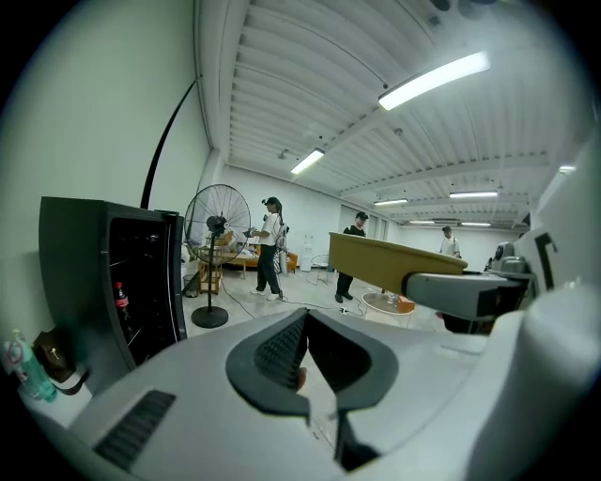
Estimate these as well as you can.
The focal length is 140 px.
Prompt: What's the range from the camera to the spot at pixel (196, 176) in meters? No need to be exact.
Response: 2.1

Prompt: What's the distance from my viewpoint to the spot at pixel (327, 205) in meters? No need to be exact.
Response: 4.8

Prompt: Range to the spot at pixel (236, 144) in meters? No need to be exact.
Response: 2.7

